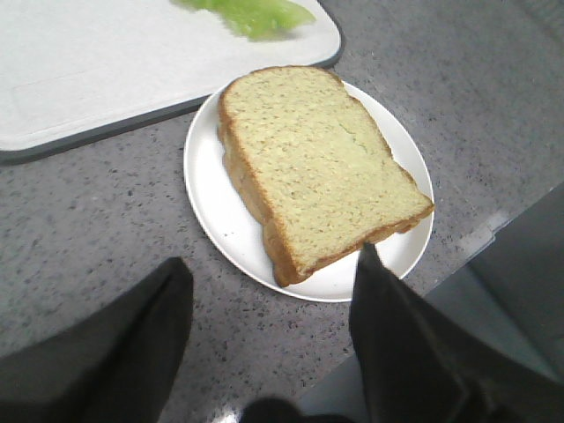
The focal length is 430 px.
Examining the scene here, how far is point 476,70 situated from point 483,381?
0.445 metres

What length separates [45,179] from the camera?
26.3 centimetres

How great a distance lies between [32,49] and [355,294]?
0.286 meters

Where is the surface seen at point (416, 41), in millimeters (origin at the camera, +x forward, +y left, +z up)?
(443, -136, 153)

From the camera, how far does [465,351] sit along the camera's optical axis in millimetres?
78

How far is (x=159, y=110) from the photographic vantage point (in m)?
0.302

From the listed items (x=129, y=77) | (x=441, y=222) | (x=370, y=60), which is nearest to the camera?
(x=129, y=77)

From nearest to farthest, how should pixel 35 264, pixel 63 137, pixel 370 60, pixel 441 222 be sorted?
pixel 35 264, pixel 63 137, pixel 441 222, pixel 370 60

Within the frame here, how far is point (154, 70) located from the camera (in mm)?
318

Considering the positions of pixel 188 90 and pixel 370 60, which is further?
pixel 370 60

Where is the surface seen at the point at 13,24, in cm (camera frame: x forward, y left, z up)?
(30.1, 18.6, 11.6)

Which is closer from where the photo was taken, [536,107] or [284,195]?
[284,195]

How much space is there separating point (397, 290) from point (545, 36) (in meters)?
0.557

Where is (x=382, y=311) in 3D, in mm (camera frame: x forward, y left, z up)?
(104, -24, -29)

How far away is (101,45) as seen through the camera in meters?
0.315

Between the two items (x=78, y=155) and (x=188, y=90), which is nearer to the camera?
(x=78, y=155)

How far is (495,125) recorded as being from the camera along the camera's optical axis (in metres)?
0.416

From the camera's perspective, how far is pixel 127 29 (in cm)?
33.0

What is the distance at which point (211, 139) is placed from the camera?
0.982 ft

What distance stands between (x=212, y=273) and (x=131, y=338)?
0.184m

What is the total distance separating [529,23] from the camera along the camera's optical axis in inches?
20.87

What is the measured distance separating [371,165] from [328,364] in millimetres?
130
